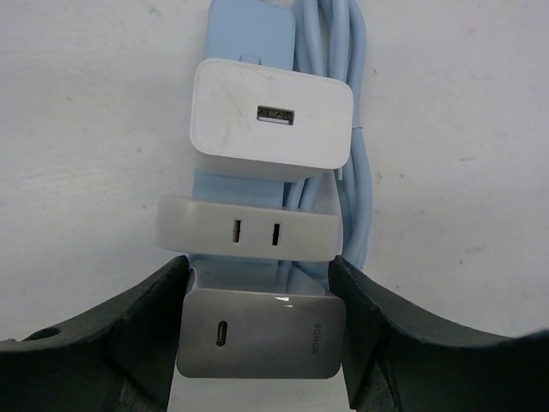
Q1. When you look at this picture and think about how far things are from the camera, which would you say is nearer, the spot at 117,46 or the spot at 495,92?
A1. the spot at 117,46

Q2. Depth reading at the spot at 415,95?
A2. 0.206 metres

Q3. Depth reading at the spot at 232,366?
A3. 0.104 metres

Q4. Report the point-to-point distance between the spot at 220,346 and the spot at 232,366.
A4. 0.008 metres

Q5. Work out how far the spot at 467,225 is from the camera's viewpoint.
A5. 0.211 metres

Q6. What's the camera depth reading for the spot at 220,346?
A6. 0.103 metres

